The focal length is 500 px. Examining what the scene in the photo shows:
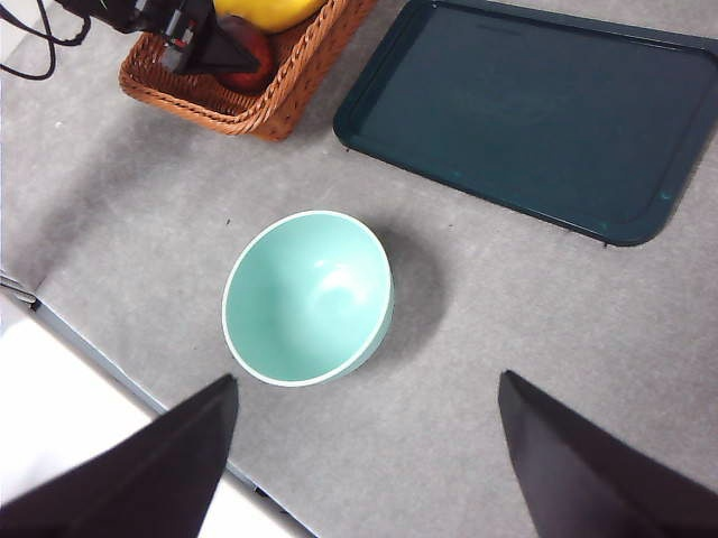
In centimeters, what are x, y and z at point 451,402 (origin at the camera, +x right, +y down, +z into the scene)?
(5.4, 8.7, 32.5)

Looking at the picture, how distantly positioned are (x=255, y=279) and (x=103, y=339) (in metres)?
0.186

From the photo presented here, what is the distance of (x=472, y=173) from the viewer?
37.6 centimetres

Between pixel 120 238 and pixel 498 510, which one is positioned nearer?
pixel 498 510

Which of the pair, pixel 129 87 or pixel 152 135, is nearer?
pixel 129 87

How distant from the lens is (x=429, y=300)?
35.5 centimetres

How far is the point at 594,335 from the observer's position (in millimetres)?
311

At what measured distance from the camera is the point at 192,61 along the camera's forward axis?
1.339 feet

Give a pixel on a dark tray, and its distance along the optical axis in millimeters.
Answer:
(527, 107), 380 millimeters

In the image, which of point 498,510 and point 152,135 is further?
point 152,135

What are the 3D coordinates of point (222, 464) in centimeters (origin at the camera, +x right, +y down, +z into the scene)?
(-3.2, 4.3, 11.2)

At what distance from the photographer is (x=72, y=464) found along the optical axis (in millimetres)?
405

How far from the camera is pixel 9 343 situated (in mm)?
479

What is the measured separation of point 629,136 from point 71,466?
487mm

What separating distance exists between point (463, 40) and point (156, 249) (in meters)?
0.323

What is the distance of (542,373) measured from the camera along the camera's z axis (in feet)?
1.028

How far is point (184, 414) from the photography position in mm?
100
